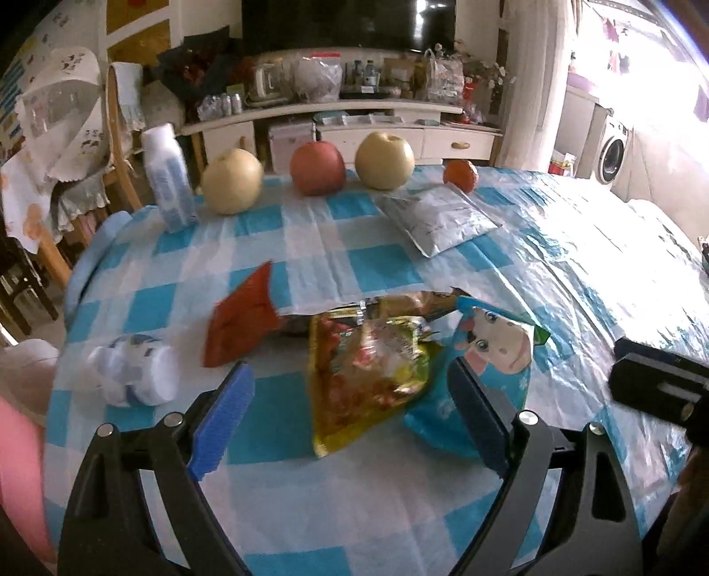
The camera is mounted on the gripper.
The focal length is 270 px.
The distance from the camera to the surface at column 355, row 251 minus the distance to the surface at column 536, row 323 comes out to 0.06 meters.
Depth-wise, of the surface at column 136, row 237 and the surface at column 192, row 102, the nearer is the surface at column 136, row 237.
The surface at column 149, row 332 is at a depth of 0.18 meters.
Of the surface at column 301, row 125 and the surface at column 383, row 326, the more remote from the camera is the surface at column 301, row 125.
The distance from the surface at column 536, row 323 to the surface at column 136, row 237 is 0.48 meters.
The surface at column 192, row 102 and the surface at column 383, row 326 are 1.41 meters apart.
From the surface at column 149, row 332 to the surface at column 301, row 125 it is 1.19 meters.
